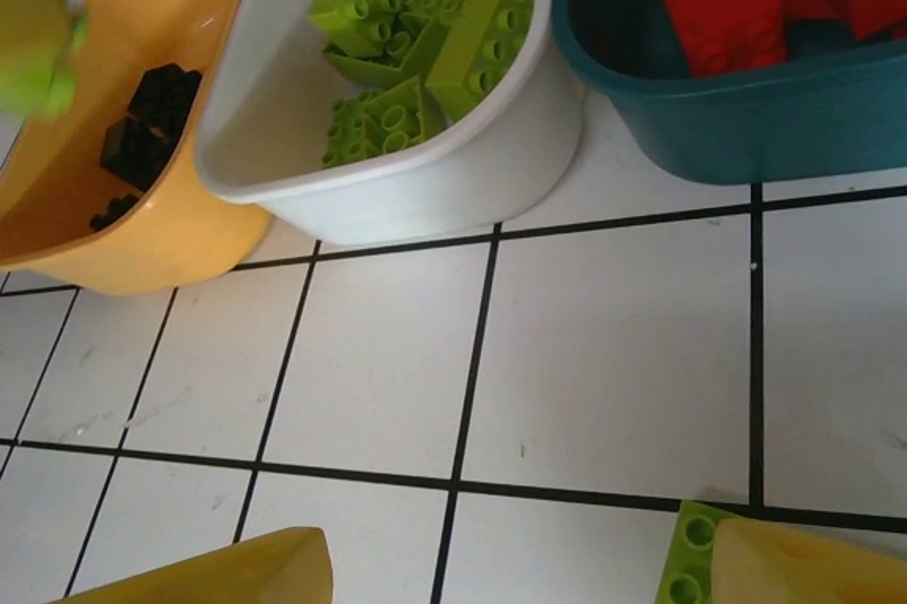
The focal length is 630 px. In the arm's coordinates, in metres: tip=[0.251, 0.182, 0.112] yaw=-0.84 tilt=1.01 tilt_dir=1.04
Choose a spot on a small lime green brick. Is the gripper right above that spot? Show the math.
Small lime green brick: pixel (690, 566)
Spot straight below the gripper: (667, 597)
Offset right in the picture: about 0.007 m
Offset up in the picture: about 0.007 m
Picture right, in the arm's axes = (cos(yaw), sin(yaw)) = (cos(-0.84), sin(-0.84)) = (0.667, -0.745)
Picture up, in the arm's axes = (-sin(yaw), cos(yaw)) = (0.745, 0.667)
Move = offset right * picture right + offset up * picture up = 0.007 * (0.667, -0.745) + 0.007 * (0.745, 0.667) = (0.010, -0.001) m
New position = tip + move = (0.251, 0.182) + (0.010, -0.001) = (0.261, 0.181) m
Length of the move = sqrt(0.010^2 + (-0.001)^2) = 0.010 m
Lined up (within 0.02 m)? 0.010 < 0.02, so yes
